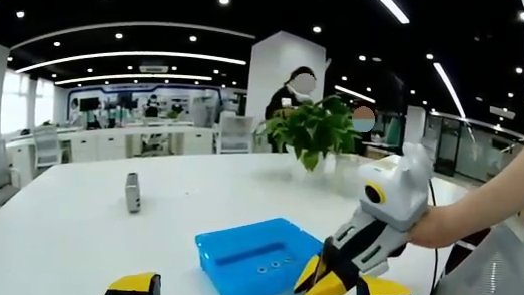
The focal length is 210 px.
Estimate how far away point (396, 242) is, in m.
0.178
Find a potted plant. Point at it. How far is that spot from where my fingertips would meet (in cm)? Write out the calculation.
Where the fingertips would meet: at (268, 274), depth ≈ 11.6 cm
Potted plant: at (315, 129), depth ≈ 66.9 cm
Forward = object depth − fingertip depth = 66.9 − 11.6 = 55.3 cm
Right of the fingertips ≈ 17.0 cm
Down from the fingertips ≈ -20.6 cm
Total distance = √(forward² + right² + down²) = √(55.3² + 17.0² + (-20.6)²) = 61.4 cm
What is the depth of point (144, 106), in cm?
427.5
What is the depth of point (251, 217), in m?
0.487
